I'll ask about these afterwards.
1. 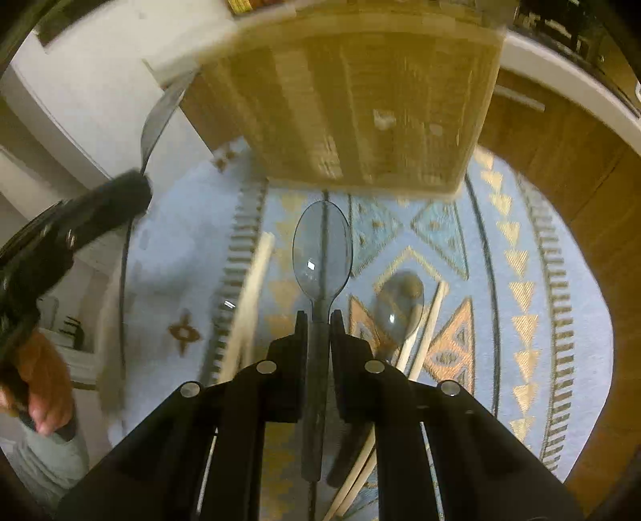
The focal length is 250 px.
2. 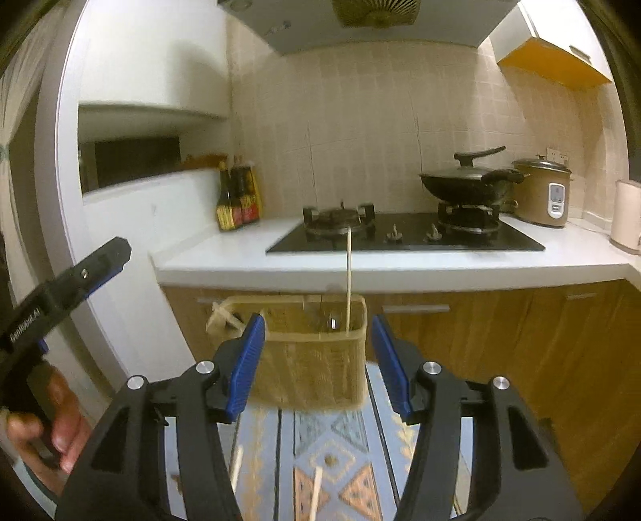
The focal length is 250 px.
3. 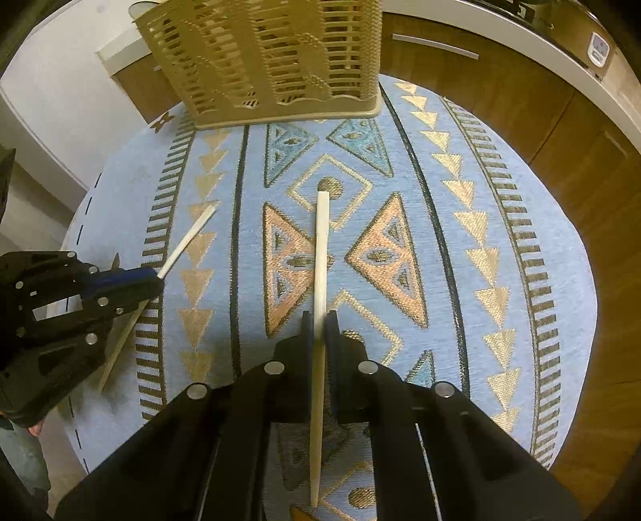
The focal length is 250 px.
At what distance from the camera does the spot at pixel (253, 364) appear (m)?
0.131 m
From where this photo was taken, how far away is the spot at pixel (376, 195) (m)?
0.157 m
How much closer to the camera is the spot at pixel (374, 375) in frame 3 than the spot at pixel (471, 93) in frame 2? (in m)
0.621 m
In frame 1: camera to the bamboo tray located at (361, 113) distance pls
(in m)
0.133 m
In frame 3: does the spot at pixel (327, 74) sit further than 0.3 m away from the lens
no
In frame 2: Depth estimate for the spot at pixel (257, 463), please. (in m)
0.224 m
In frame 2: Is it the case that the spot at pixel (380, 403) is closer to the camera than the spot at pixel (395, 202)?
yes
